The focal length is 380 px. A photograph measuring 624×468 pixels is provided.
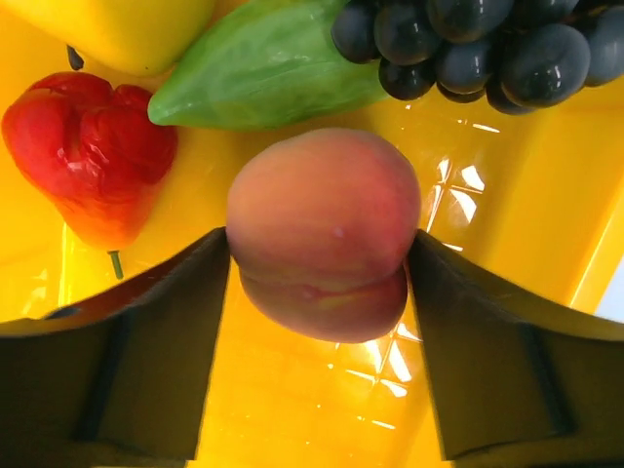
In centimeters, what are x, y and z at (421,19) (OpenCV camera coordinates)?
(2.7, -5.4, 10.5)

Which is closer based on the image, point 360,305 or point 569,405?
point 569,405

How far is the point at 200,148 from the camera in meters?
0.189

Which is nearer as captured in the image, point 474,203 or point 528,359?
point 528,359

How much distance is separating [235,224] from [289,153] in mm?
29

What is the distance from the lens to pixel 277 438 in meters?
0.231

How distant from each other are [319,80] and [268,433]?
208 mm

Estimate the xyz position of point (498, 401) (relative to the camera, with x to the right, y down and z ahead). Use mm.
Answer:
(35, 36, 73)

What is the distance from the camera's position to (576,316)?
0.228 feet

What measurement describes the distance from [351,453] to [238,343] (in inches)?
3.83

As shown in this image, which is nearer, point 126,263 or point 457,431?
point 457,431

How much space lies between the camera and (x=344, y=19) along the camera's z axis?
11.9 centimetres

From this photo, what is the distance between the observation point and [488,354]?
0.077m

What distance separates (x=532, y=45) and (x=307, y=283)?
0.303ft

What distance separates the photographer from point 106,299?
79mm

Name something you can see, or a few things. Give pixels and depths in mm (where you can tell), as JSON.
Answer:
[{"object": "tray", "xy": [507, 224], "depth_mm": 185}, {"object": "red fruit", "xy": [89, 157], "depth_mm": 144}, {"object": "green fruit", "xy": [264, 68], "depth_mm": 134}, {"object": "yellow fruit", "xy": [118, 29]}]

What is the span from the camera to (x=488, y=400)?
77 millimetres

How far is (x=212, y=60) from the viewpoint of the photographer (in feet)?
0.447
